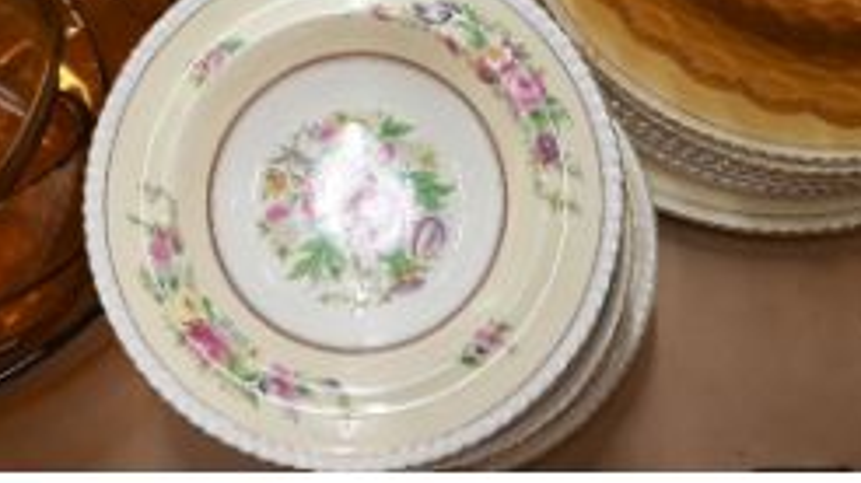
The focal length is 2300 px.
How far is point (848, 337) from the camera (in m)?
0.80
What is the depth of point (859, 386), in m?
0.80
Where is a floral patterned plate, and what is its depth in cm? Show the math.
Location: (351, 208)
Edges: (141, 362), (575, 54)
Size in the image = sqrt((575 - 141)**2 + (362 - 54)**2) = 532 px
True size ~ 16.8 cm
Depth = focal length * true size / size in the image = 2300 * 16.8 / 532 = 72.6 cm
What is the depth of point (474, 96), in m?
0.74
